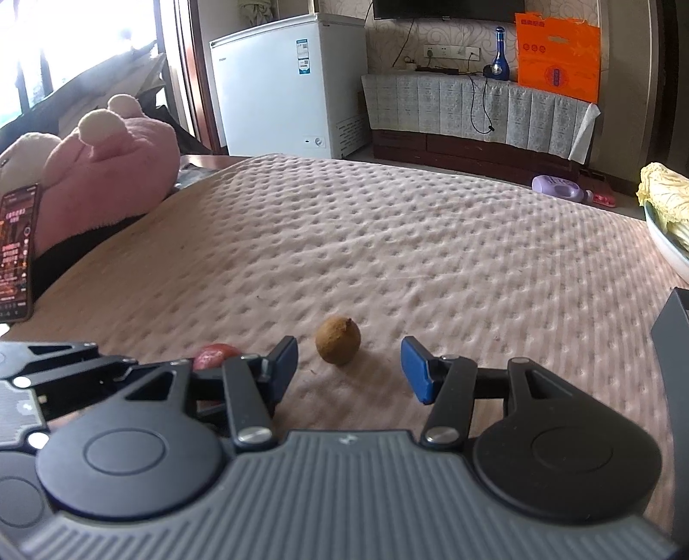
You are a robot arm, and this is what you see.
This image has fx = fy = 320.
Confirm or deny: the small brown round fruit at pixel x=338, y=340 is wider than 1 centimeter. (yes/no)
yes
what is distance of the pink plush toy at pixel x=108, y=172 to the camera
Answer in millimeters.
~277 millimeters
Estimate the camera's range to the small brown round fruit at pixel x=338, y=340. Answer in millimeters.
~166 millimeters
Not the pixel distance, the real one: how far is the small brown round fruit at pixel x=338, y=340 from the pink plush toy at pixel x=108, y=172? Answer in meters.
~0.325 meters
